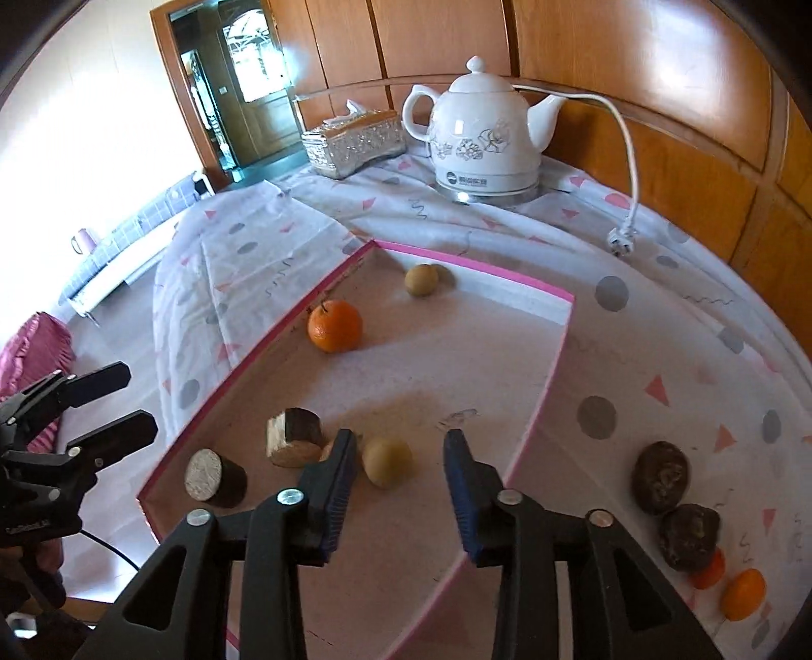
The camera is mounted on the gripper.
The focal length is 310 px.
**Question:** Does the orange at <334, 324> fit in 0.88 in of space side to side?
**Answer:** no

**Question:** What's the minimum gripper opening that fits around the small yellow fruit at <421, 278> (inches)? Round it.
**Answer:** 1

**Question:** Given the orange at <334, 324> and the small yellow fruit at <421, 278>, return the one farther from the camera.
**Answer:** small yellow fruit

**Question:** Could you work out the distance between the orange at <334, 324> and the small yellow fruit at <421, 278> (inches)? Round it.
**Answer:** 3

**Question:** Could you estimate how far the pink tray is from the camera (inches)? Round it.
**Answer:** 8

